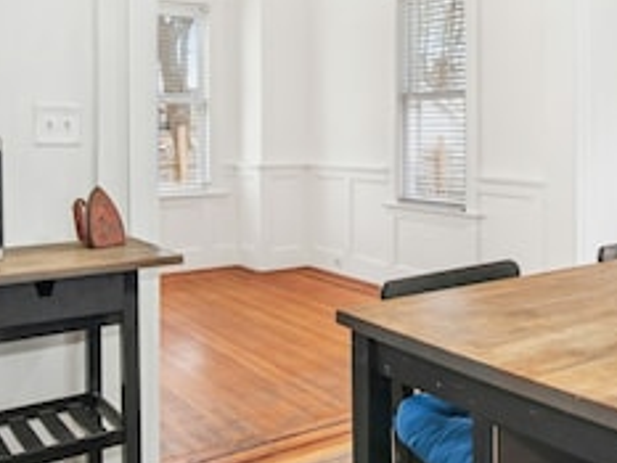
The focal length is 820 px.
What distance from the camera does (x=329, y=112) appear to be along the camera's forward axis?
6867 mm

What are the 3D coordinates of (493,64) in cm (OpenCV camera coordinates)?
(119, -107, 507)

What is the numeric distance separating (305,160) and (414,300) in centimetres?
553

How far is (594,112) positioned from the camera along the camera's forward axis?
3.81 m

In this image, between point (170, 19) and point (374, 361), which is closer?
point (374, 361)

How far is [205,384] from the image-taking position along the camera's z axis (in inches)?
167

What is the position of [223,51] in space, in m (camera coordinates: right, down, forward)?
(-0.69, -1.54, 7.11)

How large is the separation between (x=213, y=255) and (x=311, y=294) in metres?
1.43

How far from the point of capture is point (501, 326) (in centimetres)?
141

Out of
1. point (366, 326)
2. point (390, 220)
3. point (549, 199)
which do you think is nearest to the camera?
point (366, 326)

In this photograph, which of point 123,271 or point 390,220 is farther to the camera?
point 390,220

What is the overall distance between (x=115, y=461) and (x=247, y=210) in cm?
457

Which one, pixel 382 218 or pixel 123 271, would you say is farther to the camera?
pixel 382 218

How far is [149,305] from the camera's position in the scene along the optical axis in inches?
110

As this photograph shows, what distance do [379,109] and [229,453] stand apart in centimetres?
343

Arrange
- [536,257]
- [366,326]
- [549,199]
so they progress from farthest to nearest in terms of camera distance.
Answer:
[536,257] → [549,199] → [366,326]

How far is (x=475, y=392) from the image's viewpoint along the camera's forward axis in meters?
1.25

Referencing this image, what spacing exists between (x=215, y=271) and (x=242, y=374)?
2947mm

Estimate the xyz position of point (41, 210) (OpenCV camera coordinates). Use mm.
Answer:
(-750, -81, 2619)

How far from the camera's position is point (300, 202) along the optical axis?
7198mm

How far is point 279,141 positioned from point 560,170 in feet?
11.7

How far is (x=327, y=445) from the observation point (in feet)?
11.2

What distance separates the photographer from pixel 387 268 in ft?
20.5
